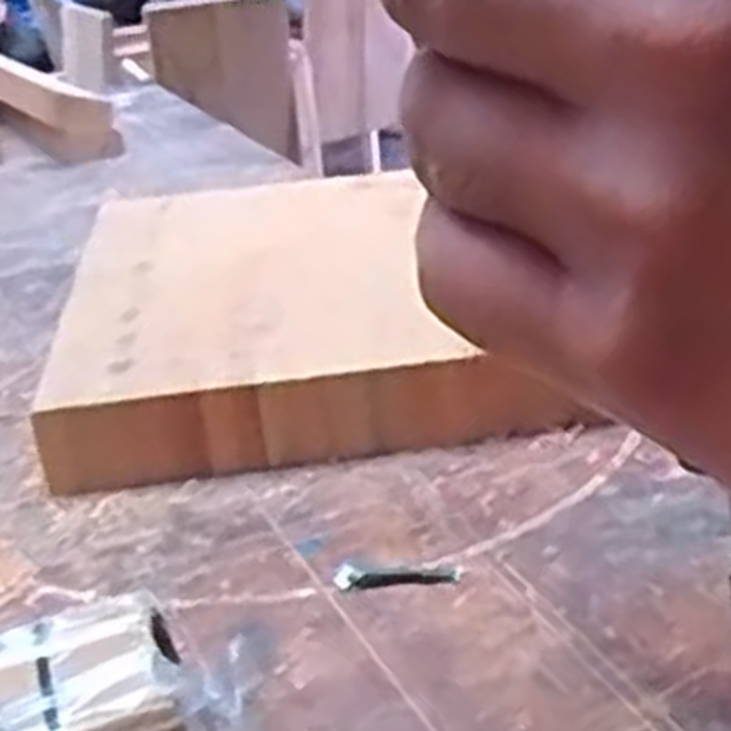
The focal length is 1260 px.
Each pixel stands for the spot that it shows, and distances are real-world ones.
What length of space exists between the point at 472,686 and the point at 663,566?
9.4 cm

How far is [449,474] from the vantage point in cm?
52.8

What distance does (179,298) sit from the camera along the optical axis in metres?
0.651

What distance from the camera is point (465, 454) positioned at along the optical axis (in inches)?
21.37

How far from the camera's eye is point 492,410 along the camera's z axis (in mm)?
552

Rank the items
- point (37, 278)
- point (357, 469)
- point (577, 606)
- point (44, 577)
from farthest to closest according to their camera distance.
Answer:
point (37, 278)
point (357, 469)
point (44, 577)
point (577, 606)

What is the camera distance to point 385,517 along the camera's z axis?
0.501 m

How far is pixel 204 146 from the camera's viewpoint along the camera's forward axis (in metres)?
1.146

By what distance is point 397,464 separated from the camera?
0.540 meters

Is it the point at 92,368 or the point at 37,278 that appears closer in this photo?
the point at 92,368

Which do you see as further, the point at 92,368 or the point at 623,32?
the point at 92,368

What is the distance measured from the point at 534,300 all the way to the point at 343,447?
392mm

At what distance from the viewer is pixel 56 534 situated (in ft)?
1.695

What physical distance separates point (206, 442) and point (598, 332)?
408mm

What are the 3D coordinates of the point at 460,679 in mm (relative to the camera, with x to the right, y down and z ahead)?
(31, 101, 400)

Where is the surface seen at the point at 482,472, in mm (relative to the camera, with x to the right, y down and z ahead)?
(49, 45, 527)

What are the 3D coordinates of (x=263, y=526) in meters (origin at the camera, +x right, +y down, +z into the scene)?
(-0.041, 0.065, 0.508)

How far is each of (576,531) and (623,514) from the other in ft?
0.070

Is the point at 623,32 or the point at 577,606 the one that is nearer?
the point at 623,32

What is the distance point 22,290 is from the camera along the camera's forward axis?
0.831m

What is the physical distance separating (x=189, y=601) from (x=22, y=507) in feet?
0.382

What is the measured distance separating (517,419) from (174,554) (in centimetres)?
16.2

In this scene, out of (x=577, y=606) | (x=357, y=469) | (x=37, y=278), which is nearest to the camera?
(x=577, y=606)
